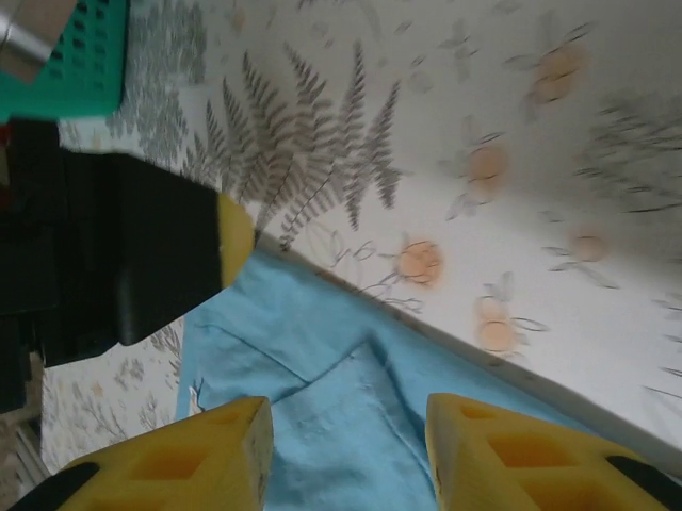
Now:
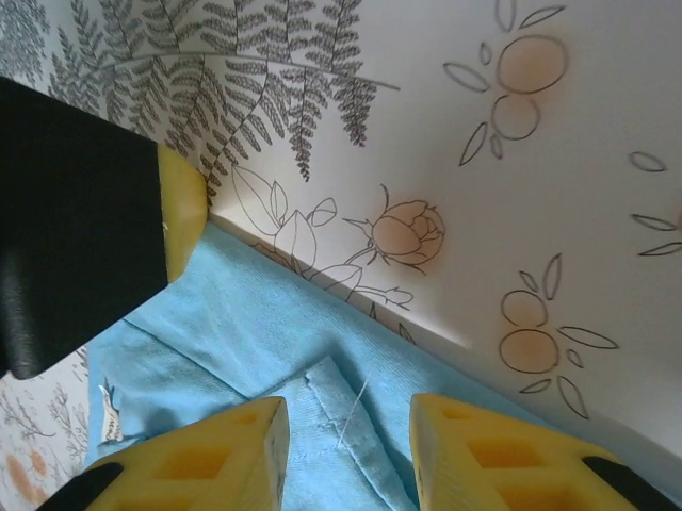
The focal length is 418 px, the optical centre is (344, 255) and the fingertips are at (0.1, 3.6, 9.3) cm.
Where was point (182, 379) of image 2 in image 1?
[262, 369]
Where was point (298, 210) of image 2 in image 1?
[350, 249]
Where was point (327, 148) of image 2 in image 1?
[370, 209]
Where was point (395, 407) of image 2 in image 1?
[410, 377]
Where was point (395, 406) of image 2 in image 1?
[410, 376]
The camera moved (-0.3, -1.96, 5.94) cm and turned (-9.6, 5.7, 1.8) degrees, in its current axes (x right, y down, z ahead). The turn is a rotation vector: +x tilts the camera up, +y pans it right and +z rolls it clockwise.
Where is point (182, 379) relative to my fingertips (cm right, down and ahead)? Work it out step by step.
In image 1: (262, 369)
Lens distortion: small
With the camera's turn undone = (262, 369) rotated by (9.6, -5.7, -1.8) degrees = (224, 301)
Parallax in y = 301 - 379 = -78 px
Pixels from centre = 301 - 255 = 46 px
Depth = (focal length × move down - pixels from centre × move ahead) / parallax = (418 × (-1.96) - 46 × 5.94) / (-78) = (-819.28 - 273.24) / (-78) = -1092.52 / (-78) = 14.0 cm
Right of the camera = (x - centre x) × depth / focal length = (182 - 344) × 14.0 / 418 = -5.4 cm
Down from the camera = (y - centre y) × depth / focal length = (379 - 255) × 14.0 / 418 = 4.2 cm
Offset = (right, down, depth) - fingertips = (-5.4, 4.2, 14.0) - (0.1, 3.6, 9.3) = (-5.5, 0.6, 4.7) cm
Between the fingers? no
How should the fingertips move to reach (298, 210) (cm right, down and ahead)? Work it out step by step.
In image 1: (350, 249)
Lens distortion: small
With the camera's turn undone = (350, 249) rotated by (9.6, -5.7, -1.8) degrees = (307, 178)
Parallax in y = 178 - 210 = -32 px
Pixels from centre = 178 - 255 = -77 px
Depth = (focal length × move down - pixels from centre × move ahead) / parallax = (418 × (-1.96) - (-77) × 5.94) / (-32) = (-819.28 - (-457.38)) / (-32) = -361.9 / (-32) = 11.3 cm
Right of the camera = (x - centre x) × depth / focal length = (298 - 344) × 11.3 / 418 = -1.2 cm
Down from the camera = (y - centre y) × depth / focal length = (210 - 255) × 11.3 / 418 = -1.2 cm
Offset = (right, down, depth) - fingertips = (-1.2, -1.2, 11.3) - (0.1, 3.6, 9.3) = (-1.3, -4.8, 2.0) cm
Between the fingers? no
